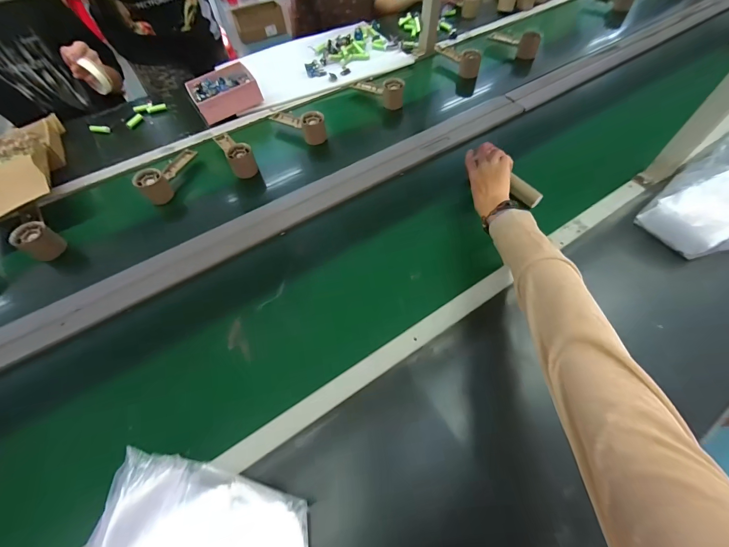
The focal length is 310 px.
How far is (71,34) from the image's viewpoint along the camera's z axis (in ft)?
2.825

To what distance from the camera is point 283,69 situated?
888 millimetres

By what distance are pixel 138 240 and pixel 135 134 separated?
1.015ft

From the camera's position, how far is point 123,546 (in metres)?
0.346

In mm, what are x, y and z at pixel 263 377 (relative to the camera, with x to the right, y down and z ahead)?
(-149, 154, 454)

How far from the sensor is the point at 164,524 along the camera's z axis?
0.367 meters

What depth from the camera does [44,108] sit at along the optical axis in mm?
889

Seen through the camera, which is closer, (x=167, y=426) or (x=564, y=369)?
(x=564, y=369)

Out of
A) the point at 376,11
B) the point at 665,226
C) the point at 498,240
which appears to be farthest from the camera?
the point at 376,11

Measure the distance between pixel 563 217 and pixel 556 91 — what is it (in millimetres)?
312

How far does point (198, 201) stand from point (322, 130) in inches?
14.65

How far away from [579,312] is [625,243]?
410mm

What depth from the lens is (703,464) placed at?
20.3 cm

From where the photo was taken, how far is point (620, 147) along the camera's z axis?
0.636 m

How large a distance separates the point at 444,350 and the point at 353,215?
0.308 m

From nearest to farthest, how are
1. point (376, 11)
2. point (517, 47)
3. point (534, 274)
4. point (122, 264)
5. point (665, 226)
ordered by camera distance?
point (534, 274) < point (665, 226) < point (122, 264) < point (517, 47) < point (376, 11)

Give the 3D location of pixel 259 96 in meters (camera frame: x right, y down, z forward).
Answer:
(-0.283, -0.474, 0.825)

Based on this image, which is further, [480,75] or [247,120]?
[480,75]

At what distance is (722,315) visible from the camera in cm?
50.8

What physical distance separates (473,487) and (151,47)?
1436mm

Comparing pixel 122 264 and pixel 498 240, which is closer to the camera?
pixel 498 240

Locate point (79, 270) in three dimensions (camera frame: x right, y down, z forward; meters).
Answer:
(-0.606, -0.006, 0.653)

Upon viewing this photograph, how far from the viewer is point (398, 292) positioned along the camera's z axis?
0.548 m
